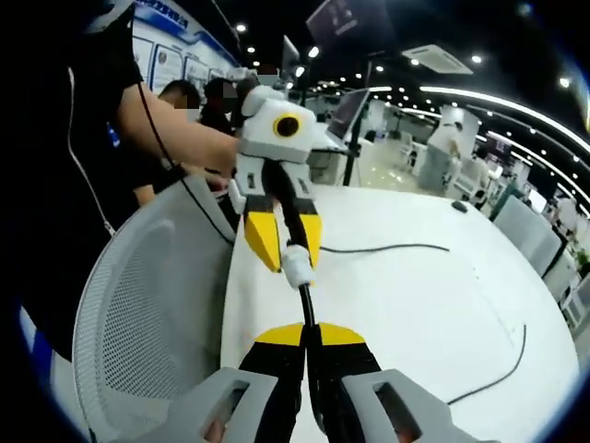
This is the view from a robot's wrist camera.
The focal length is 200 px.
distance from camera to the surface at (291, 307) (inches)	11.4
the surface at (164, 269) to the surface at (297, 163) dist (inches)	9.2
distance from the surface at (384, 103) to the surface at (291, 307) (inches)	259.5
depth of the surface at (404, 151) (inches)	163.0
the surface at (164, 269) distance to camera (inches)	8.9
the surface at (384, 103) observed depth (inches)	189.5
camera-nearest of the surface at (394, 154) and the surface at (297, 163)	surface at (297, 163)
